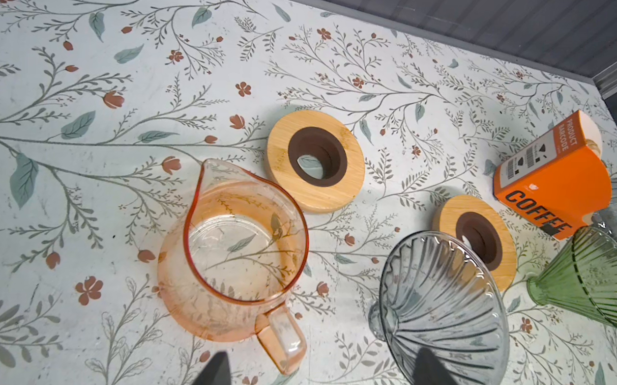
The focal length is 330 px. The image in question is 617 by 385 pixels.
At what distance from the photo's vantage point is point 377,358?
0.289 metres

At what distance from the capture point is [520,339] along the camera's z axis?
13.75 inches

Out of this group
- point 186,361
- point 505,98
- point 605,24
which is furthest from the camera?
point 605,24

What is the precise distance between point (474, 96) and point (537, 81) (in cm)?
18.5

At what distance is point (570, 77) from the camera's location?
2.076ft

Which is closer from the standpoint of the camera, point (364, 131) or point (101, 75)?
point (101, 75)

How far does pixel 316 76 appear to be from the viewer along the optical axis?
0.388 m

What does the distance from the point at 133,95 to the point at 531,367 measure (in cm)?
46.3

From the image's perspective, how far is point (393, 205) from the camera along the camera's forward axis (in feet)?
1.173

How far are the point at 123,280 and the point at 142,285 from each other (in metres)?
0.013

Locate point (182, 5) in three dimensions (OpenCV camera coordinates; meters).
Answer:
(-0.135, -0.190, 0.359)

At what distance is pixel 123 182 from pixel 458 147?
385 millimetres

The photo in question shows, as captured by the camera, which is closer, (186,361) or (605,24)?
(186,361)

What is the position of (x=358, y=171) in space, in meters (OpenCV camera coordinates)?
(0.050, -0.020, 0.323)

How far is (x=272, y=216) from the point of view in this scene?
0.301m

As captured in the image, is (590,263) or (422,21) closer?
(590,263)

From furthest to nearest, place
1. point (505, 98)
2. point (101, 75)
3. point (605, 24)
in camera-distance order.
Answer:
point (605, 24) > point (505, 98) > point (101, 75)

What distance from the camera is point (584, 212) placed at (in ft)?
1.236

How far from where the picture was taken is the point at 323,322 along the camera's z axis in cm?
28.5

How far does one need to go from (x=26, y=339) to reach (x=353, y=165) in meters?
0.269

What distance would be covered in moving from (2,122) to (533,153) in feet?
1.690

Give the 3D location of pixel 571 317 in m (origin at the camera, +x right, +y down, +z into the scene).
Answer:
(0.313, 0.138, 0.385)

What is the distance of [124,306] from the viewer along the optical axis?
24.3cm
